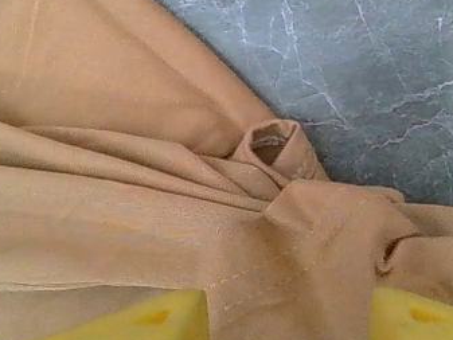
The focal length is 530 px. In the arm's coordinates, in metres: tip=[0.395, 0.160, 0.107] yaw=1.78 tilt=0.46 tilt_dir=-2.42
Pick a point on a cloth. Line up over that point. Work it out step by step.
Cloth: pixel (61, 160)
Going straight down, the gripper lands at: (337, 227)
Gap right in the picture ≈ -0.096 m
Gap up in the picture ≈ 0.015 m
Picture right, in the arm's axes = (cos(yaw), sin(yaw)) = (cos(1.78), sin(1.78)) = (-0.208, 0.978)
Picture up, in the arm's axes = (-sin(yaw), cos(yaw)) = (-0.978, -0.208)
Move = gap right × picture right + gap up × picture up = -0.096 × (-0.208, 0.978) + 0.015 × (-0.978, -0.208) = (0.005, -0.097) m
New position = tip + move = (0.395, 0.160) + (0.005, -0.097) = (0.400, 0.063) m
Length of the move = √(0.005² + (-0.097)²) = 0.097 m
Lined up before the move (within 0.02 m)? 0.097 ≥ 0.02, so no
